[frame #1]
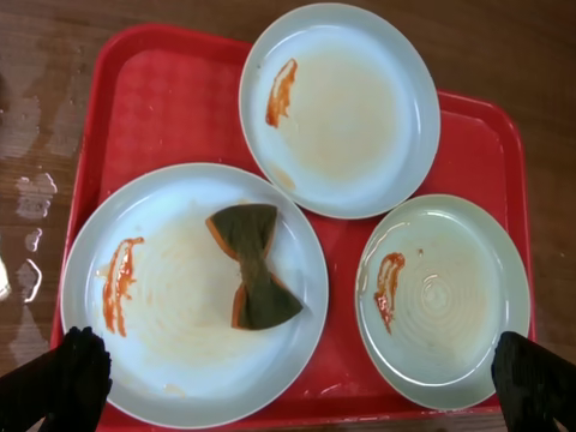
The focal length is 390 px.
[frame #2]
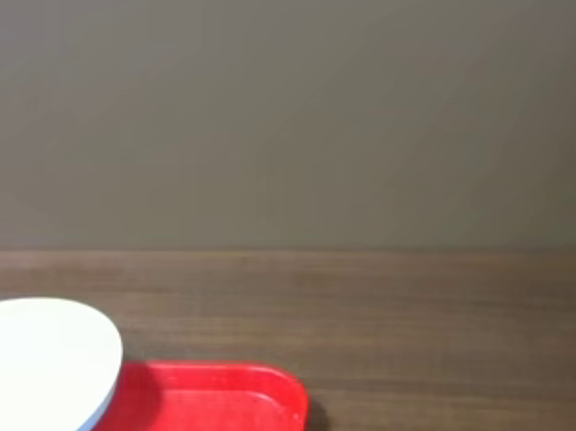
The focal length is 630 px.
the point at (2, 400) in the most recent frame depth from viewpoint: 0.414 m.
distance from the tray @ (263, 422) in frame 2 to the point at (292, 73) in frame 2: 0.320 m.
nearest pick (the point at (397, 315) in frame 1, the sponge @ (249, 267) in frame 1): The sponge @ (249, 267) in frame 1.
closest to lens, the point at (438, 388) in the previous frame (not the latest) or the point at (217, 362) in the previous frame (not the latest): The point at (217, 362) in the previous frame (not the latest).
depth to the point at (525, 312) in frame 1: 0.357 m.
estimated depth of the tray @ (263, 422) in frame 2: 0.385 m.
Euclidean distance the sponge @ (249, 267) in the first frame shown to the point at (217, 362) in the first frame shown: 0.076 m.
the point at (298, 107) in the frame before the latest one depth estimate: 0.332 m.
